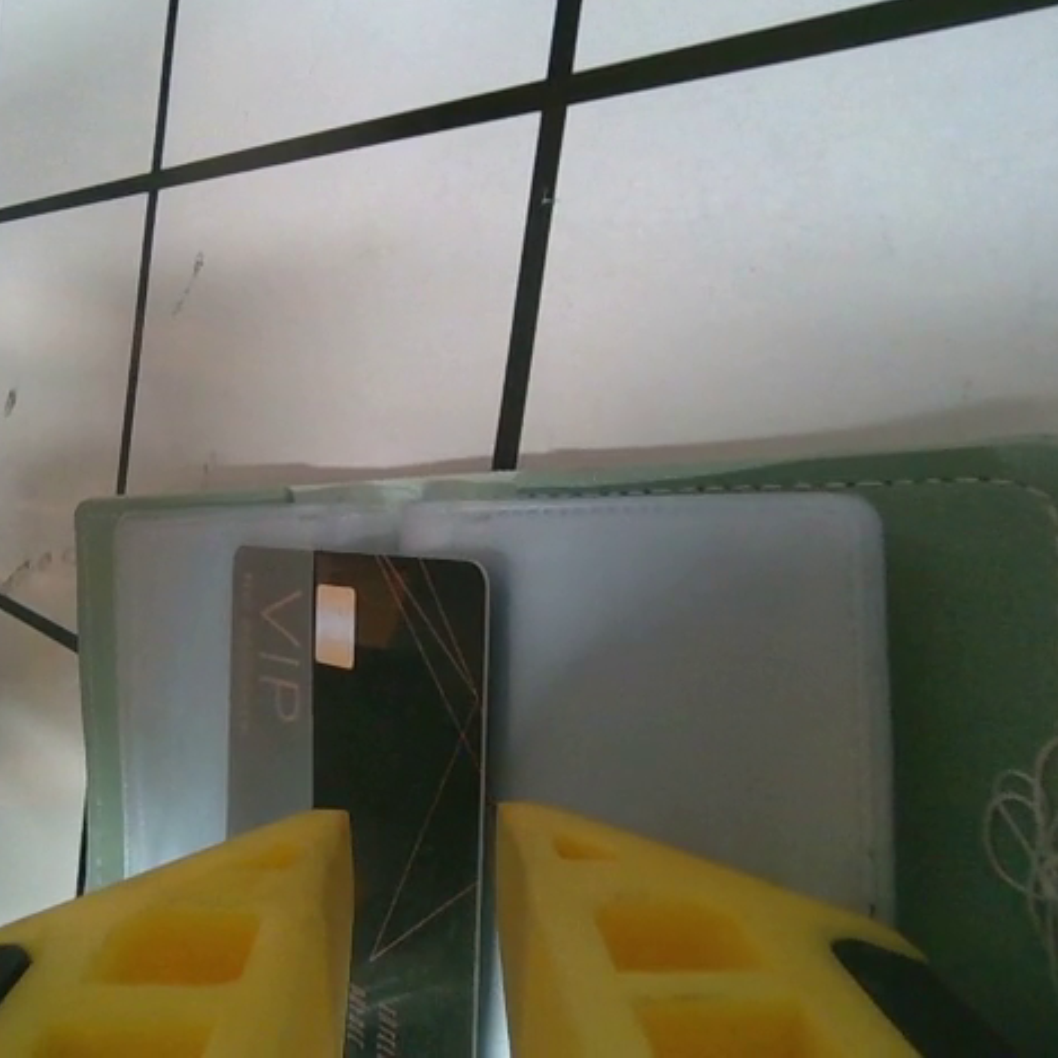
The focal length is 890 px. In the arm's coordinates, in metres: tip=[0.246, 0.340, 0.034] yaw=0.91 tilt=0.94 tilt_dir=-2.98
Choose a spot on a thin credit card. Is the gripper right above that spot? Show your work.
Thin credit card: at (362, 650)
Where the gripper would land: (553, 820)
Gap right in the picture ≈ -0.023 m
Gap up in the picture ≈ 0.021 m
Picture right, in the arm's axes = (cos(yaw), sin(yaw)) = (cos(0.91), sin(0.91)) = (0.614, 0.790)
Picture up, in the arm's axes = (-sin(yaw), cos(yaw)) = (-0.790, 0.614)
Move = gap right · picture right + gap up · picture up = -0.023 · (0.614, 0.790) + 0.021 · (-0.790, 0.614) = (-0.031, -0.005) m
New position = tip + move = (0.246, 0.340) + (-0.031, -0.005) = (0.215, 0.335) m
Distance to move = √((-0.031)² + (-0.005)²) = 0.031 m
Lined up (within 0.02 m)? 0.031 ≥ 0.02, so no
